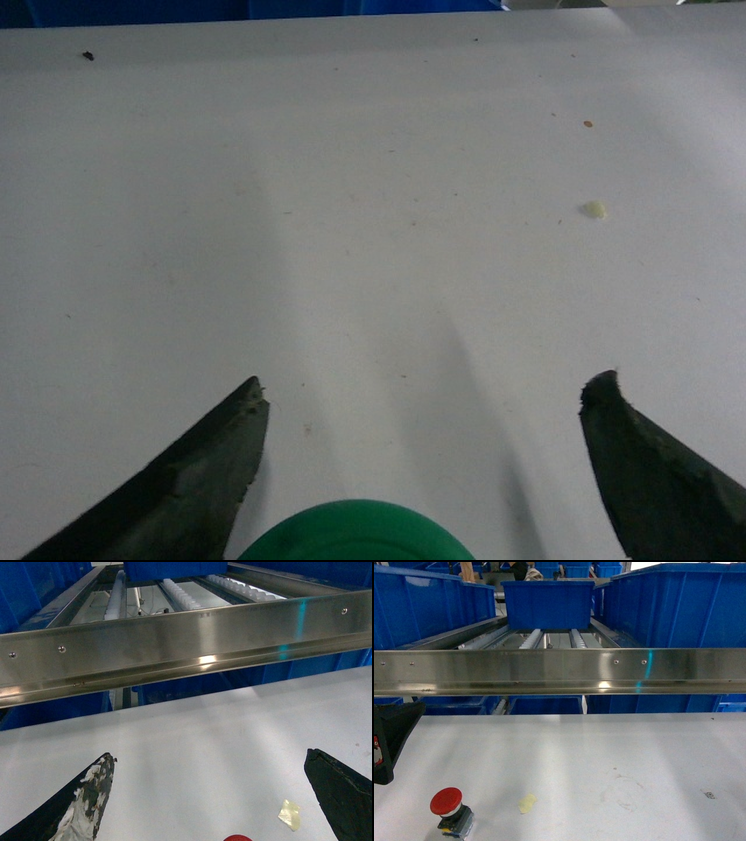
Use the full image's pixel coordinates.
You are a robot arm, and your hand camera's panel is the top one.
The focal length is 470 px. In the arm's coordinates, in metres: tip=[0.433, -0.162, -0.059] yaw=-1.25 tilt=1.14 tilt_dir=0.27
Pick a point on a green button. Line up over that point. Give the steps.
Green button: pixel (355, 531)
Where the gripper would land: (391, 447)
Error right in the image ~ -0.013 m
Error up in the image ~ -0.028 m
Image right, in the arm's axes = (cos(yaw), sin(yaw)) = (cos(-1.25), sin(-1.25)) = (0.315, -0.949)
Image up, in the arm's axes = (-sin(yaw), cos(yaw)) = (0.949, 0.315)
Move = error right * image right + error up * image up = -0.013 * (0.315, -0.949) + (-0.028) * (0.949, 0.315) = (-0.031, 0.004) m
New position = tip + move = (0.433, -0.162) + (-0.031, 0.004) = (0.402, -0.158) m
Distance to move = sqrt((-0.031)**2 + 0.004**2) = 0.031 m
Lined up already (within 0.02 m)? 0.031 >= 0.02, so no
